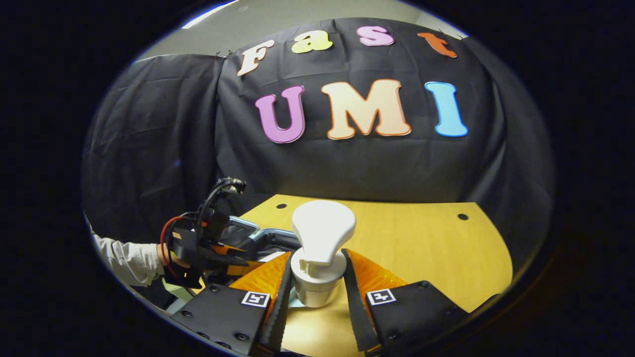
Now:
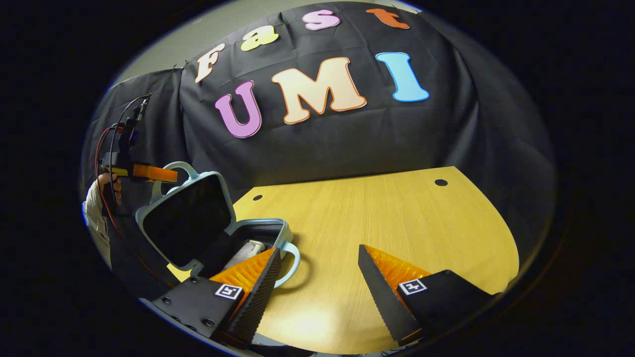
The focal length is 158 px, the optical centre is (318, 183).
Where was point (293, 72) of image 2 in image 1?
[344, 86]
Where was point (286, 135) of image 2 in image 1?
[326, 149]
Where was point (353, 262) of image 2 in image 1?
hidden
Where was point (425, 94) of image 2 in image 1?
[464, 130]
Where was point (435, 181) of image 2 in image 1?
[458, 215]
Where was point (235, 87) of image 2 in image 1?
[282, 89]
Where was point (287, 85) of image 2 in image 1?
[337, 98]
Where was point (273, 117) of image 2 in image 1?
[315, 128]
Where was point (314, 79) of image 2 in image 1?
[365, 98]
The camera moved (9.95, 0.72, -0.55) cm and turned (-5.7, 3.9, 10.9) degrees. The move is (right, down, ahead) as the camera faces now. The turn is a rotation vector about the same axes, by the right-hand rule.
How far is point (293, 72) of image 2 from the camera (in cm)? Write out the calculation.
In image 1: (344, 86)
Lens distortion: too large to triangulate
Estimated depth ≈ 57.4 cm
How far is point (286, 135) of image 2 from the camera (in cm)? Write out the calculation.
In image 1: (326, 149)
Lens distortion: too large to triangulate
Estimated depth ≈ 73.4 cm
